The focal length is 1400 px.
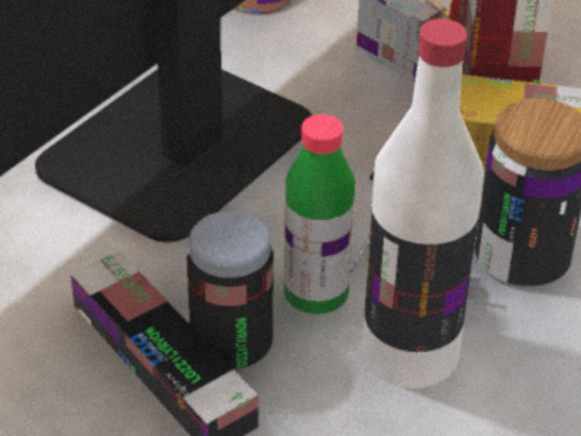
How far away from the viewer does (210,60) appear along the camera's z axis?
1202 millimetres

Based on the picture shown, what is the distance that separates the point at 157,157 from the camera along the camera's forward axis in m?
1.250

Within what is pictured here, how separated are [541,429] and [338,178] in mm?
239

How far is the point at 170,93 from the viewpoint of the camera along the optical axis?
3.918 ft

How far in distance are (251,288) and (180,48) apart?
0.796ft

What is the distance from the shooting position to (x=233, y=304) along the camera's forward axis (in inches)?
40.34

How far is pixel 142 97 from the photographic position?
1314 mm

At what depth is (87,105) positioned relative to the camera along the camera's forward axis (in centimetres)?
112.8

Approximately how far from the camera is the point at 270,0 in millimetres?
1423

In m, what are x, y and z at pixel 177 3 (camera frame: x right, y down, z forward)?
(-0.091, -0.172, 1.125)

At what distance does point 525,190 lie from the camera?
42.34 inches

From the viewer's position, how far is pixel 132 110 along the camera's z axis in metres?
1.299

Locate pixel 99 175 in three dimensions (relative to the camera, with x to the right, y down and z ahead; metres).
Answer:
(-0.167, -0.037, 1.229)

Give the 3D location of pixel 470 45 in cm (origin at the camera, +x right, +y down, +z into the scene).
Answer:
(16.2, -15.5, 125.2)
